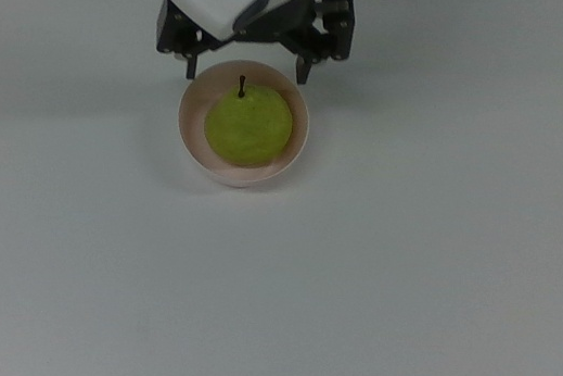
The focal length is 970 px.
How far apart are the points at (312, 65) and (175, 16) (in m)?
0.136
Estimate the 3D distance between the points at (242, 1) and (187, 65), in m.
0.194
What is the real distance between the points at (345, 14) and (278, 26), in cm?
6.7
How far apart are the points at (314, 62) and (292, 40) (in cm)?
4.5
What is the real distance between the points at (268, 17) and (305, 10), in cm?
2.9
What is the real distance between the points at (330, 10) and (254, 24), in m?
0.075
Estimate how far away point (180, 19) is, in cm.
72.0
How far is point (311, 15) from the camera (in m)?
0.719
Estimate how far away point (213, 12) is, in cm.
60.3
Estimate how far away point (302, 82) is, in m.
0.803
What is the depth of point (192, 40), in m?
0.764
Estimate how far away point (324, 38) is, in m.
0.769
